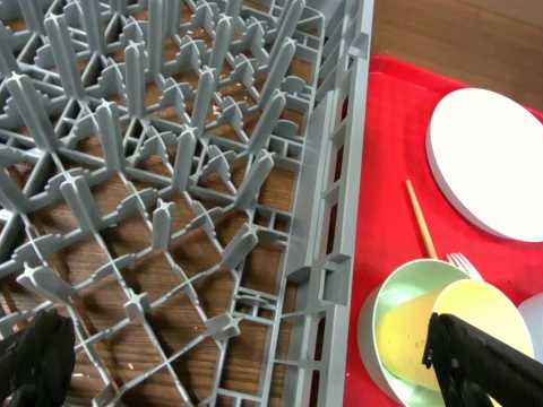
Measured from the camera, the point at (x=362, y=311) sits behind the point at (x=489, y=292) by 55mm.
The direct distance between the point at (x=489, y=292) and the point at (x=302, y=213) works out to 139mm.
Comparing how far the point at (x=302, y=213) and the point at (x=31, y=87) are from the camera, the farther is the point at (x=302, y=213).
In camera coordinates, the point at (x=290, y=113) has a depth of 367mm.
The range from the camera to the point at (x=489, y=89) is 482mm.
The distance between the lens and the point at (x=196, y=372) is 260mm.
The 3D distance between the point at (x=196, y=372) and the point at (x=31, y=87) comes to 218mm.
